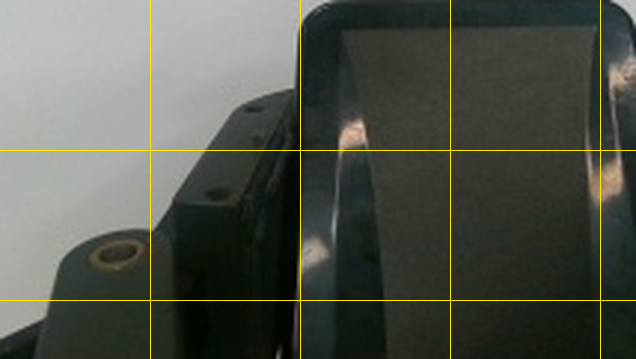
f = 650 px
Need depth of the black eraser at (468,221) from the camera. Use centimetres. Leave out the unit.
7.7
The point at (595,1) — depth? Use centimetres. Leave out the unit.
8.9
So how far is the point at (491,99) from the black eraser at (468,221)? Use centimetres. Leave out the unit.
1.8
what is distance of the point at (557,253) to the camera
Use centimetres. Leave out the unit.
7.5
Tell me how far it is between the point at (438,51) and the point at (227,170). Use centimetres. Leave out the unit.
3.4
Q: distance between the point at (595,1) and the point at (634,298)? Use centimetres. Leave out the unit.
4.4
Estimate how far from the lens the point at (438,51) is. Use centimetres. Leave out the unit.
8.7
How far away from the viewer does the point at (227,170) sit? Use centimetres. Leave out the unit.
7.7
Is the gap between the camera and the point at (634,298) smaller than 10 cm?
Yep.
